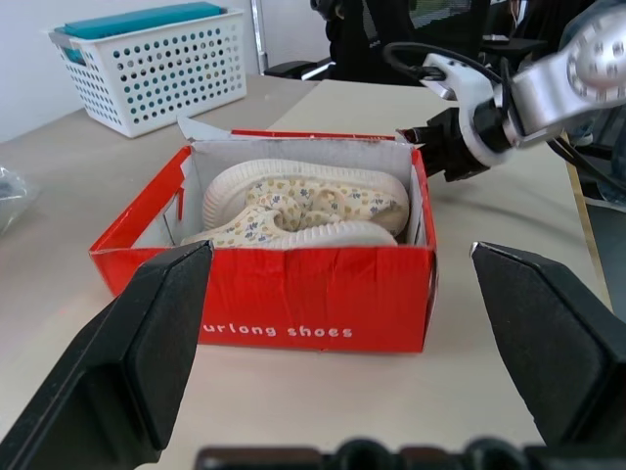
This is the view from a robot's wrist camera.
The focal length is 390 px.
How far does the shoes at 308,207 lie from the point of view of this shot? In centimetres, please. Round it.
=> The camera is 29 cm from the shoes at 308,207.
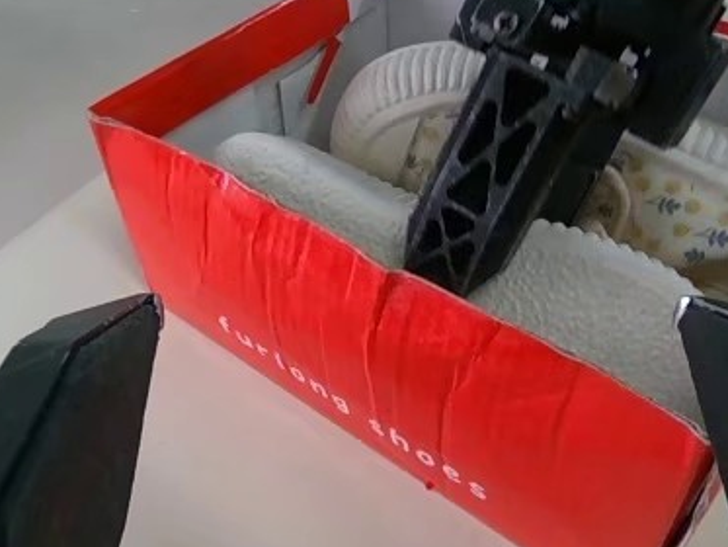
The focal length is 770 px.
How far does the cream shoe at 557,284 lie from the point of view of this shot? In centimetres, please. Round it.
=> The camera is 21 cm from the cream shoe at 557,284.
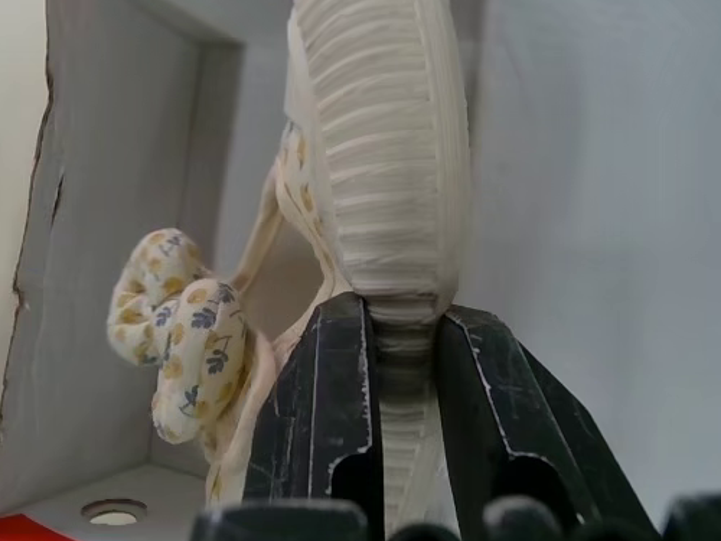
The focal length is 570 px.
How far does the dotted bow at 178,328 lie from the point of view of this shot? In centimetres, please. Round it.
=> The camera is 15 cm from the dotted bow at 178,328.
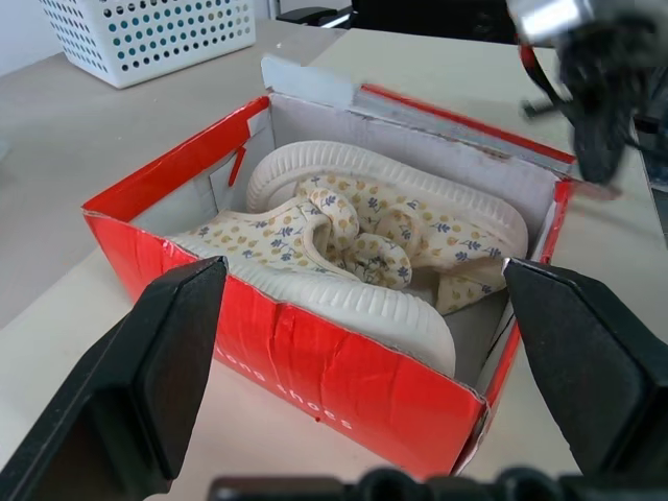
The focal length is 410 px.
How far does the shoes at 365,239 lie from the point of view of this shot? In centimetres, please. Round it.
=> The camera is 23 cm from the shoes at 365,239.
